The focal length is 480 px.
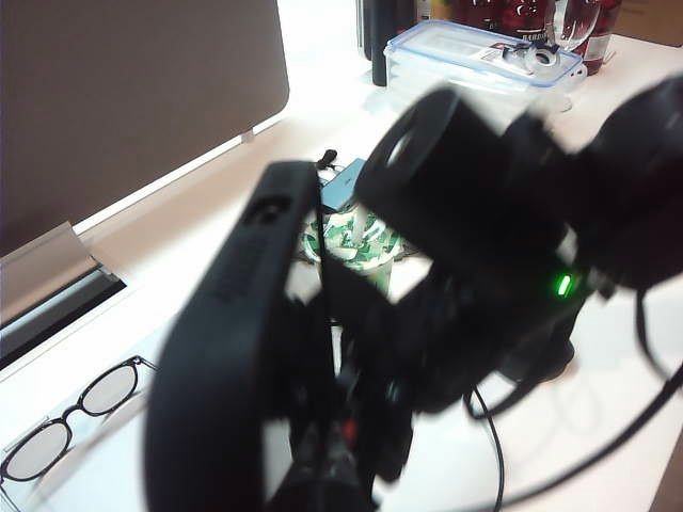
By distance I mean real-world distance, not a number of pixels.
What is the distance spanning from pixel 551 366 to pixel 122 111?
23.33 inches

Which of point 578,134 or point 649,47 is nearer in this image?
point 578,134

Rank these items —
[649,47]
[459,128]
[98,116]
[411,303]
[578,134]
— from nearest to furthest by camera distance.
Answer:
[459,128], [411,303], [98,116], [578,134], [649,47]

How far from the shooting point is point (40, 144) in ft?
1.87

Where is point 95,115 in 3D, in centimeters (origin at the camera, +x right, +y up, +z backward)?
(-31.8, 17.6, -60.6)

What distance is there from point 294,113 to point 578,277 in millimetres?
772

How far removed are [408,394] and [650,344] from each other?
38.7 cm

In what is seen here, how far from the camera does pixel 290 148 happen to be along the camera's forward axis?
809mm

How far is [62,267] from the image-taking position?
62.5 centimetres

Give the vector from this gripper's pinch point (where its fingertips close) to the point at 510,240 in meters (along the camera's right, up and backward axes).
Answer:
(0.072, 0.044, -0.095)

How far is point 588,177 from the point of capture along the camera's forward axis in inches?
7.29

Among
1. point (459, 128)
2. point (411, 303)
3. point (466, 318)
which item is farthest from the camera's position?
point (411, 303)

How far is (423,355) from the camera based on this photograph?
0.24 meters

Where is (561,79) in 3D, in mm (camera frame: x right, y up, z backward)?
(302, 254, -697)

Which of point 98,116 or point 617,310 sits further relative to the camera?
point 98,116

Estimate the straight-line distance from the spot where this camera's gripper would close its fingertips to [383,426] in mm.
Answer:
132

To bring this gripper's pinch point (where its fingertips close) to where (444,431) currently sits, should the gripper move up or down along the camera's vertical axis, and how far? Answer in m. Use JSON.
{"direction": "down", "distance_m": 0.123}

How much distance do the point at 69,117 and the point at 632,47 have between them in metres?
1.06

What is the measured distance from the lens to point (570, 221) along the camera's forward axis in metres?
0.19

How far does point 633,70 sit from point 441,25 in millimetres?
406

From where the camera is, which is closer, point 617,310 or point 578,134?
point 617,310

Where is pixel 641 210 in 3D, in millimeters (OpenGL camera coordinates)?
(106, 17, -177)

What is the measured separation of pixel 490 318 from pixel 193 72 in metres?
0.61

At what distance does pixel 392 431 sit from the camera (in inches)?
8.60

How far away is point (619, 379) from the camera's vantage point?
18.81 inches

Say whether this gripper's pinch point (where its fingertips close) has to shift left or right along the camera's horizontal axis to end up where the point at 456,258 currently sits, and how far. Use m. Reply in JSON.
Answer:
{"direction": "right", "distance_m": 0.053}

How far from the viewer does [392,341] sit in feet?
0.81
